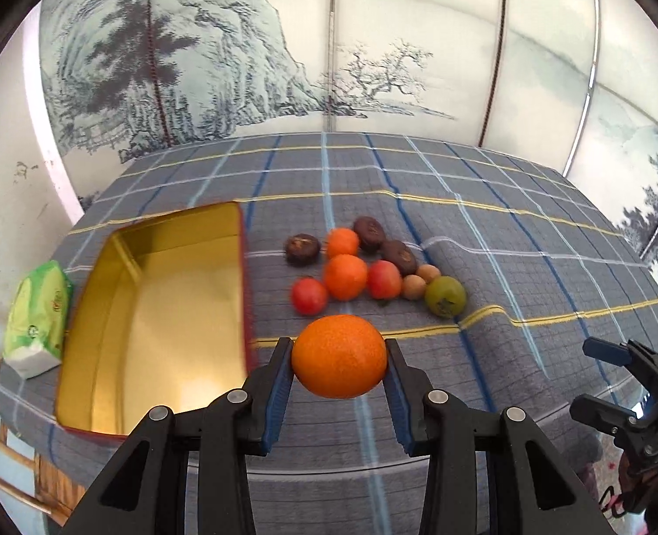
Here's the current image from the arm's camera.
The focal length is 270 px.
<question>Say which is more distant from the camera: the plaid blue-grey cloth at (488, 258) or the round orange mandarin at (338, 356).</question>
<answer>The plaid blue-grey cloth</answer>
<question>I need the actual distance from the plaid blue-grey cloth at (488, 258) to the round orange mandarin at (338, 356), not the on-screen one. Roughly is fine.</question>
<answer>277mm</answer>
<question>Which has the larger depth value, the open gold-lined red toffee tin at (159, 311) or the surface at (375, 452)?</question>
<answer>The open gold-lined red toffee tin at (159, 311)</answer>
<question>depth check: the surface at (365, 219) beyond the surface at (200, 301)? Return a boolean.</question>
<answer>True</answer>
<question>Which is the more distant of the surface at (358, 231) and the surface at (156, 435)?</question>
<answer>The surface at (358, 231)</answer>
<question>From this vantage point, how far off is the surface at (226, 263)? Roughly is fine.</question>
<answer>280mm</answer>
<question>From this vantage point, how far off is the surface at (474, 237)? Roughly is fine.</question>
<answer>320mm</answer>
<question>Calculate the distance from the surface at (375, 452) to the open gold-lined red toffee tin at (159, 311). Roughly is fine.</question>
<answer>233mm</answer>
